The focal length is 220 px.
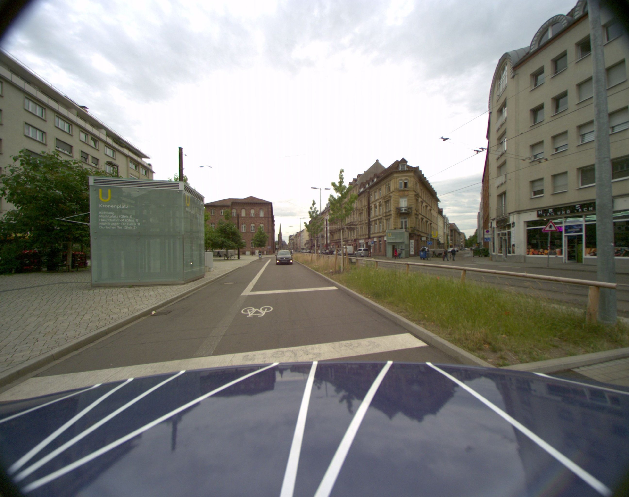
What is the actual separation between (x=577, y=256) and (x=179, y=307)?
26.8 metres

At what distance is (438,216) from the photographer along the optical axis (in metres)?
68.5

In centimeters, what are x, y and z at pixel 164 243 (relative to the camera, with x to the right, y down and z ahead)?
(-625, -30, 916)

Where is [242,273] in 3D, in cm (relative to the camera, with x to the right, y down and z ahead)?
(-523, 161, 1570)

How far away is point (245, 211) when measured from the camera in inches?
2760

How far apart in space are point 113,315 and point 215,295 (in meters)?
3.05

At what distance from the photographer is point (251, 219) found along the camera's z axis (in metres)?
70.1

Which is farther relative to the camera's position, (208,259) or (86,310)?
(208,259)

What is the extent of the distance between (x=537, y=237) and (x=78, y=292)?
32.1 metres

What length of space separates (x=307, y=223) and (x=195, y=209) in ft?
37.9

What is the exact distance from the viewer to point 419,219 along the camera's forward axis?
42758 millimetres

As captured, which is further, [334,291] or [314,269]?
[314,269]

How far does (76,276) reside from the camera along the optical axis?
1353 cm

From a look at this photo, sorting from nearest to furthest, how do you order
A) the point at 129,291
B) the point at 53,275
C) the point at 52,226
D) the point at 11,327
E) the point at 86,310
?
the point at 11,327 < the point at 86,310 < the point at 129,291 < the point at 52,226 < the point at 53,275

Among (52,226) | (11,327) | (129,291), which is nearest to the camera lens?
(11,327)

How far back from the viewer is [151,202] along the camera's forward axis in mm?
9049

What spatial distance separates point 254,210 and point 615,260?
72.5 meters

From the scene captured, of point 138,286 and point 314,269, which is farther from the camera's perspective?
point 314,269

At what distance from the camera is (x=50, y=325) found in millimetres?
4968

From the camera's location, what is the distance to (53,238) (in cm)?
1365

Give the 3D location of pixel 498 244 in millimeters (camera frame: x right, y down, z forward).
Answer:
(19673, -753, 23722)

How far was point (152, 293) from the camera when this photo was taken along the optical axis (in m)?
8.51

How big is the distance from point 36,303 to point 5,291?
382 cm
